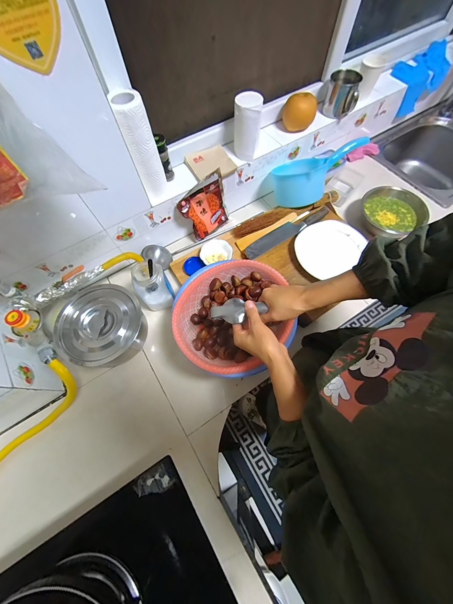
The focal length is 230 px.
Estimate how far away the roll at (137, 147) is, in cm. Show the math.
Edge pixels: (121, 89), (158, 195)
Actual size ≈ 25.5 cm
Size in pixels = sqrt((158 - 121)^2 + (195 - 89)^2) = 112 px
Distance = focal length * actual size / size in pixels = 230 * 25.5 / 112 = 52.4 cm
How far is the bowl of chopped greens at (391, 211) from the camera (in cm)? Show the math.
Edge pixels: (361, 211), (429, 211)
Actual size ≈ 20.8 cm
Size in pixels = 429 - 361 = 68 px
Distance = focal length * actual size / size in pixels = 230 * 20.8 / 68 = 70.4 cm
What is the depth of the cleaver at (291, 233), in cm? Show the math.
Edge pixels: (244, 256), (328, 208)
Actual size ≈ 28.4 cm
Size in pixels = sqrt((328 - 244)^2 + (256 - 208)^2) = 97 px
Distance = focal length * actual size / size in pixels = 230 * 28.4 / 97 = 67.3 cm
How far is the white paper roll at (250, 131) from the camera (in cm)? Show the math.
Edge pixels: (249, 91), (247, 162)
Actual size ≈ 19.1 cm
Size in pixels = sqrt((249 - 247)^2 + (162 - 91)^2) = 71 px
Distance = focal length * actual size / size in pixels = 230 * 19.1 / 71 = 61.9 cm
